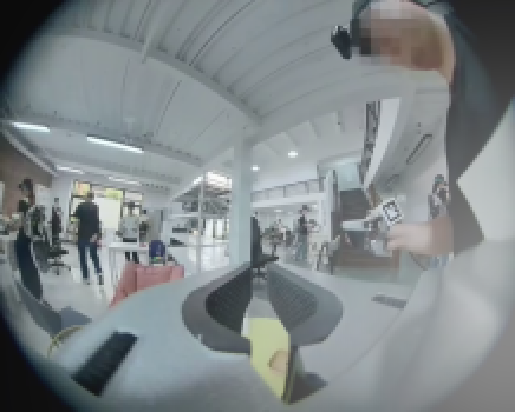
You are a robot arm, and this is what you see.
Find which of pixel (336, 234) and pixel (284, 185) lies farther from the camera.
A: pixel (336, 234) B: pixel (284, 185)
B: pixel (284, 185)
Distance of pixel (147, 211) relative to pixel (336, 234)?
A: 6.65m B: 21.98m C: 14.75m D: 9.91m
A: 6.65m
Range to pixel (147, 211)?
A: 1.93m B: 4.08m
B: 4.08m
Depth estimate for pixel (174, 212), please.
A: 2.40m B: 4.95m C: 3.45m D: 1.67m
B: 4.95m
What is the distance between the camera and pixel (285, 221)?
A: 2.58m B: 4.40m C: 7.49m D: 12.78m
C: 7.49m
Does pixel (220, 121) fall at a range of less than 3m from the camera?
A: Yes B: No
A: Yes
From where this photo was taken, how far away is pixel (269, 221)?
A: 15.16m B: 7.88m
B: 7.88m
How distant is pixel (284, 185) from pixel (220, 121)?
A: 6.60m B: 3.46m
A: 6.60m
